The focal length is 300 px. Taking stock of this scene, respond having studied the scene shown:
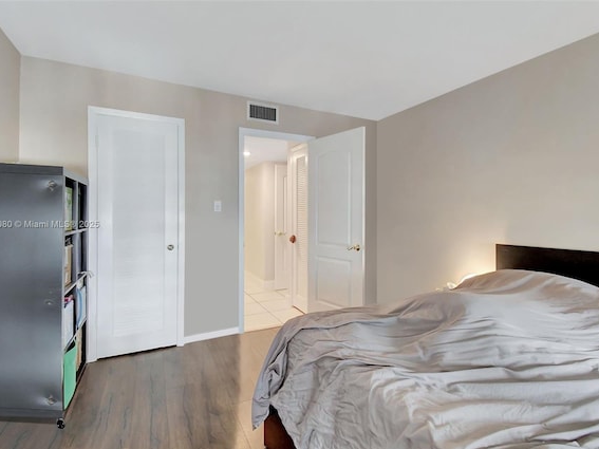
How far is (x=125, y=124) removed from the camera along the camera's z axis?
2628mm

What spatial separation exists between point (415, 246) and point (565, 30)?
1.99 m

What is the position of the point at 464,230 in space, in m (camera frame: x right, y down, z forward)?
(1.48, 0.06, 2.72)

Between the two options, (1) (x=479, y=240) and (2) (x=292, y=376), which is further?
(1) (x=479, y=240)

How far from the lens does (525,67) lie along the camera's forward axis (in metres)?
2.30

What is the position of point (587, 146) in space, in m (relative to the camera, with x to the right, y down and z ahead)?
(1.89, -0.51, 1.98)

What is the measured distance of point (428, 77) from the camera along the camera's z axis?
2.64 meters

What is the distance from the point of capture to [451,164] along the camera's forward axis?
2.85 m

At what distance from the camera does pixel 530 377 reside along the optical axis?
97 cm

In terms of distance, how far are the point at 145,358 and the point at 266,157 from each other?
11.8 feet

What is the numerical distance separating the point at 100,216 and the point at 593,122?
3.65 meters

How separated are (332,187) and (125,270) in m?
2.09

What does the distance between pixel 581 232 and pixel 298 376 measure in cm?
208

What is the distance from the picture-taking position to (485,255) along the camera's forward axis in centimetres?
254

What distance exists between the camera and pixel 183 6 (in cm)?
182

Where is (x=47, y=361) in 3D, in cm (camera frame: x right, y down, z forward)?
(-141, 77, 172)

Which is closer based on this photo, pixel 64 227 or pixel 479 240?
pixel 64 227

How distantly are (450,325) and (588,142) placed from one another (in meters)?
1.77

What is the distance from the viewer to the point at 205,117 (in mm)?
2942

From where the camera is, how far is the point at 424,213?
122 inches

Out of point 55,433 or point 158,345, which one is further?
point 158,345

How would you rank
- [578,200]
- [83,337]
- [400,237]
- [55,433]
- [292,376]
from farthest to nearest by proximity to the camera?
[400,237]
[83,337]
[578,200]
[55,433]
[292,376]

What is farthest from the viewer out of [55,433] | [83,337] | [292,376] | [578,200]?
[83,337]
